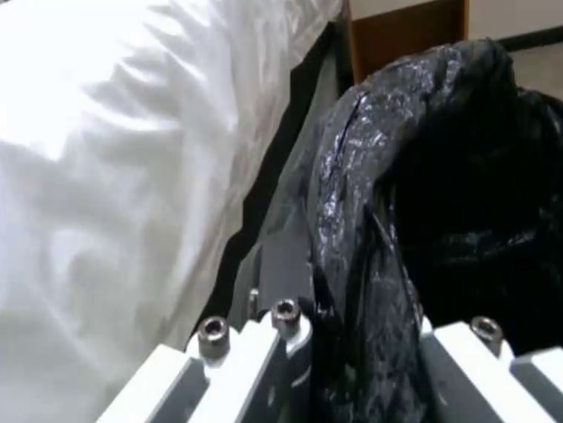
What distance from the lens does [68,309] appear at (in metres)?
0.252

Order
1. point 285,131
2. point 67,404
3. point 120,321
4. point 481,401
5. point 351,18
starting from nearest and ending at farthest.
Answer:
point 481,401
point 67,404
point 120,321
point 285,131
point 351,18

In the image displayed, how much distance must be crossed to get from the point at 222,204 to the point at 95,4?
20.0 centimetres

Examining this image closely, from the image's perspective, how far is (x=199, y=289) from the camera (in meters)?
0.417

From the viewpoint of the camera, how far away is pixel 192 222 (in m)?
0.394

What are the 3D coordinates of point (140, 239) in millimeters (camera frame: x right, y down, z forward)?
(-125, 19, 322)

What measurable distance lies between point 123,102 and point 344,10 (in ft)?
3.858

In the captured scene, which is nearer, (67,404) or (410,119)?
(410,119)

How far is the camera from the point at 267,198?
0.738 meters

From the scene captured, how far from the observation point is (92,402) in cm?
26.4

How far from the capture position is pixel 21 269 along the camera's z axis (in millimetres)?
227

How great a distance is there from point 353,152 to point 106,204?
0.236m

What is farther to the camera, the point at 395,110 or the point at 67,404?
the point at 67,404

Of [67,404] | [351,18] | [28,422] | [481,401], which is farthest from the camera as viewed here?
[351,18]

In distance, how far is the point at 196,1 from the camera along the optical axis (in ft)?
1.449

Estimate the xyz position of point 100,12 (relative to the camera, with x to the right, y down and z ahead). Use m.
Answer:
(-0.176, -0.146, 0.360)

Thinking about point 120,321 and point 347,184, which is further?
point 120,321

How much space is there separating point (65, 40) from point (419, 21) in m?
1.396

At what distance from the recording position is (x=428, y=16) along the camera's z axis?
4.614ft

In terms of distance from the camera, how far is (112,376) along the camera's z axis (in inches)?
11.21

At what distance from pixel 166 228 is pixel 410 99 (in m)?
0.280

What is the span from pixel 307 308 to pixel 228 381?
30 millimetres

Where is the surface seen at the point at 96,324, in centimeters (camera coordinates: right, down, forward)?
(-13.9, 6.4, 27.2)
